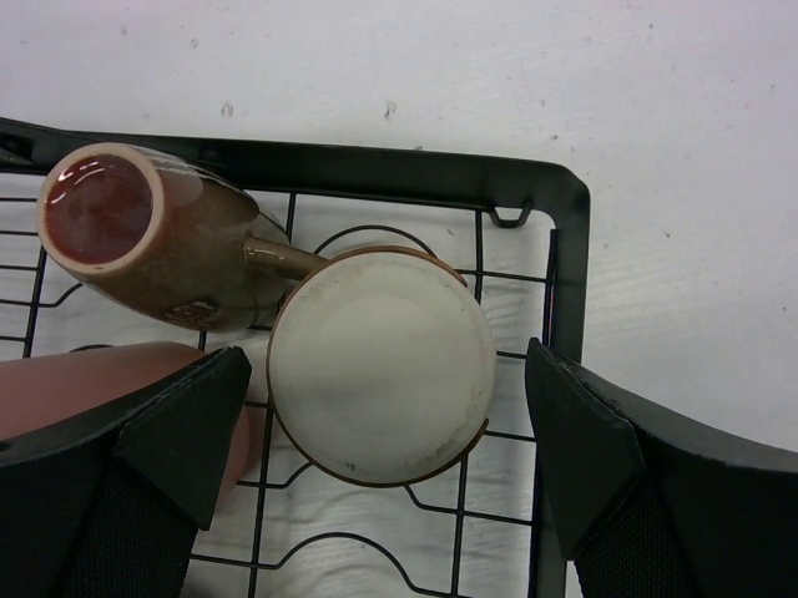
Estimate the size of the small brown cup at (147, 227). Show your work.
True size: about 9.5 cm
Opposite edges: (51, 172), (275, 301)
Apparent size = sqrt((275 - 51)^2 + (301 - 172)^2) = 258 px
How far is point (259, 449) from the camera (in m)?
0.222
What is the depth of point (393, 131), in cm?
25.7
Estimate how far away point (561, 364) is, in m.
0.126
